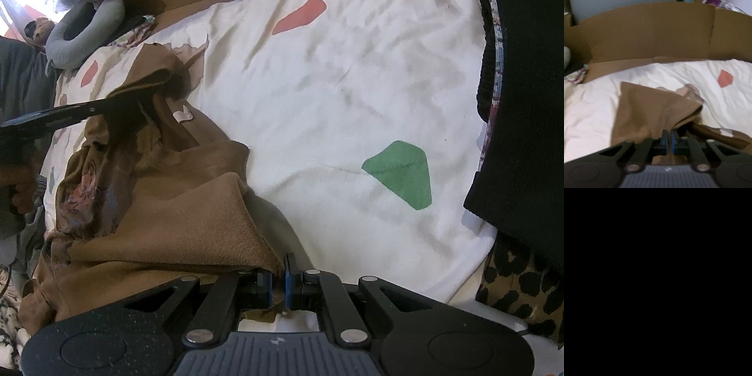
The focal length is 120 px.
Operator: What is the direct line distance between point x=717, y=38 and the white bedsheet at x=742, y=100? Tell me briefly.
Robot: That's roughly 9.8 inches.
Operator: Answer this for the image: the white bedsheet at x=742, y=100 closer to the camera than point x=674, y=45?
Robot: yes
Operator: Measure the straight-line distance from point x=700, y=179 to point x=703, y=45. Tell me briefly.
Robot: I'd say 20.0 inches.
Operator: Is point x=717, y=38 less than 10 inches out from the lens?
Robot: no
Operator: Estimate the distance from the camera to point x=659, y=93. Tell me briefly.
Robot: Looks like 9.9 inches.
